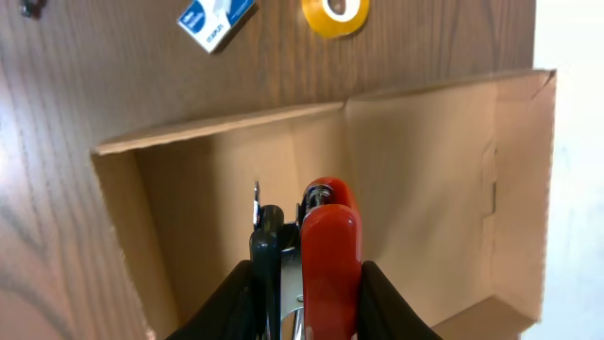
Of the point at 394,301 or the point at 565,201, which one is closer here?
the point at 394,301

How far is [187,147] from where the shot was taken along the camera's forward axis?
9.83 inches

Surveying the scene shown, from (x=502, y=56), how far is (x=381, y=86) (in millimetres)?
169

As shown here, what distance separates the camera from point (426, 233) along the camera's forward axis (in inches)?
9.02

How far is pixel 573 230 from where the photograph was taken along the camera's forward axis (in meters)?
0.380

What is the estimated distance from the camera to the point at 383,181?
0.673ft

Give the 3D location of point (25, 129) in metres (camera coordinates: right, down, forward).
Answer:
(-0.194, -0.028, 0.211)

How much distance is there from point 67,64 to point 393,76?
0.272m

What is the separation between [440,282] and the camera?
0.805ft

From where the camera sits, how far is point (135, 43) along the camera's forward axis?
224 millimetres

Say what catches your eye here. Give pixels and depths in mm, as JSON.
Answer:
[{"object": "blue-and-white packet", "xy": [216, 19], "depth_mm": 226}, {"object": "container", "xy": [426, 179], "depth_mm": 219}]

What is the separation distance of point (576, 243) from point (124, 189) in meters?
0.498

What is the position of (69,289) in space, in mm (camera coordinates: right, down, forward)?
(-186, 94, 239)

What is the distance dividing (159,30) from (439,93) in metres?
0.208

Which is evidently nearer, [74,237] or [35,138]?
[35,138]

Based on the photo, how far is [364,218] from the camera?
0.206 m

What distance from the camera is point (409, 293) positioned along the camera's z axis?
0.234m

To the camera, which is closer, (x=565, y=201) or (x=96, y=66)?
(x=96, y=66)
